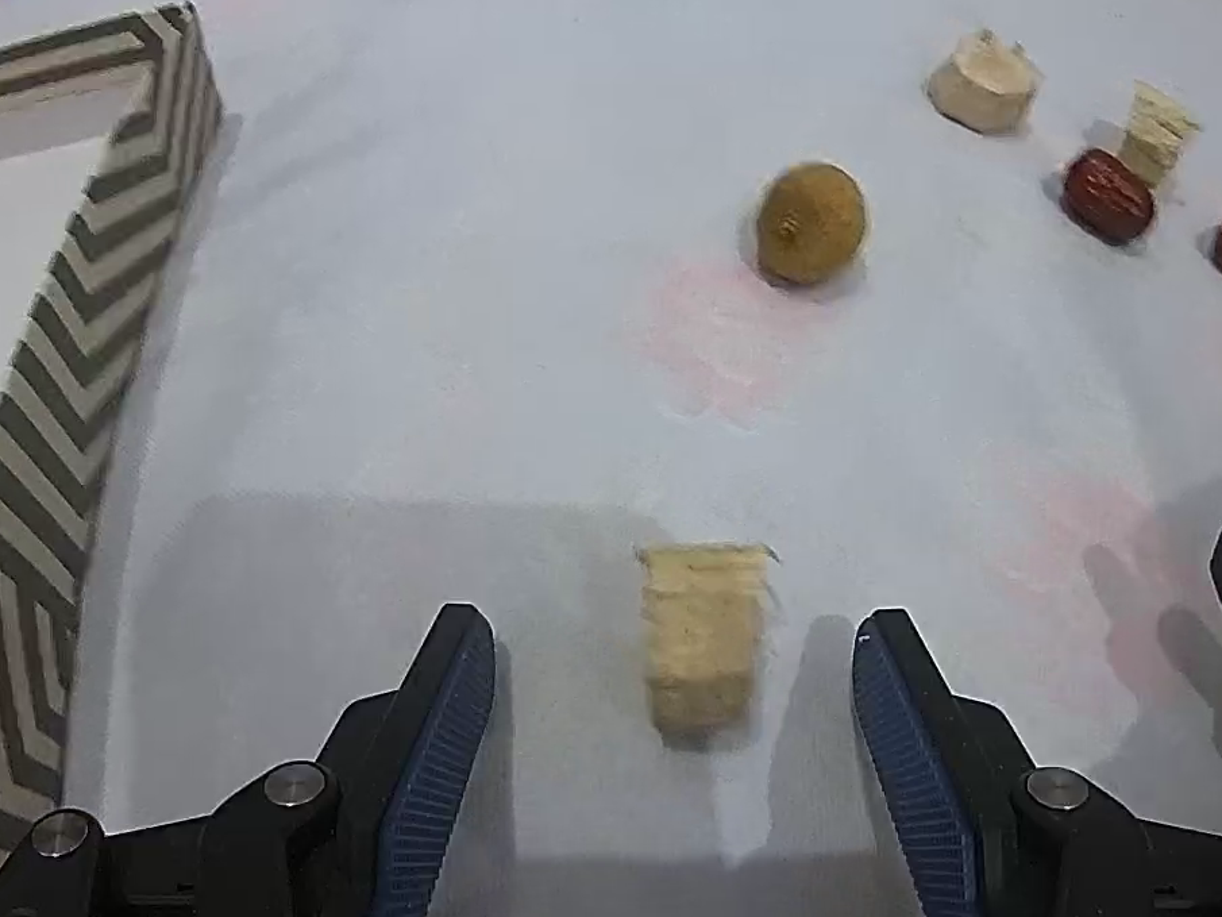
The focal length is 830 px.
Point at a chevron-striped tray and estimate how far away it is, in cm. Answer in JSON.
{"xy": [47, 413], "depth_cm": 11.0}
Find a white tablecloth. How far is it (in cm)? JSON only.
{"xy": [480, 88], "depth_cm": 20.4}
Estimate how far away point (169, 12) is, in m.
0.163
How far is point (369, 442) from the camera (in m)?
0.144
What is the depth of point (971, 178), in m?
0.204
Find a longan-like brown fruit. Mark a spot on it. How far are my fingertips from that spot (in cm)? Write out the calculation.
Where the fingertips would meet: pixel (668, 647), depth: about 13.1 cm
Longan-like brown fruit: pixel (812, 223), depth: about 16.1 cm
Ahead = object depth - fingertip depth = 16.1 - 13.1 = 3.0 cm
Right of the fingertips: about 2.9 cm
Down from the fingertips: about -7.6 cm
Straight-line distance = sqrt(ahead^2 + right^2 + down^2) = sqrt(3.0^2 + 2.9^2 + (-7.6)^2) = 8.7 cm
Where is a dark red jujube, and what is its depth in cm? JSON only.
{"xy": [1107, 197], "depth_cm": 18.9}
